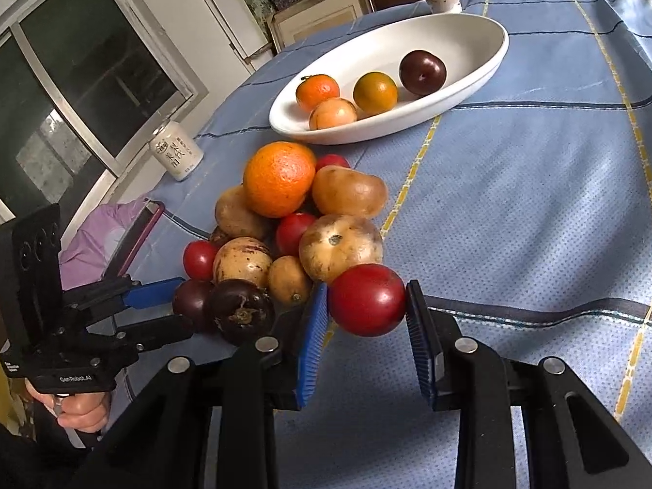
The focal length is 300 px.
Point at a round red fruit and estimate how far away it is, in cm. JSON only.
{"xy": [368, 300], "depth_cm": 11.1}
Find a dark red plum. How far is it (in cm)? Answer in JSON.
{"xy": [192, 302], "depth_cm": 16.3}
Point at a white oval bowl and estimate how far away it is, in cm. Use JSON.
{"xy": [439, 38], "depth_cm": 31.3}
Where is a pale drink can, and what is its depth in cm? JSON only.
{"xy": [175, 147], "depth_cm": 37.7}
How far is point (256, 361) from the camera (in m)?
0.070
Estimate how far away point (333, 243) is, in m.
0.153
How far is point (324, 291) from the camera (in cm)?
11.4
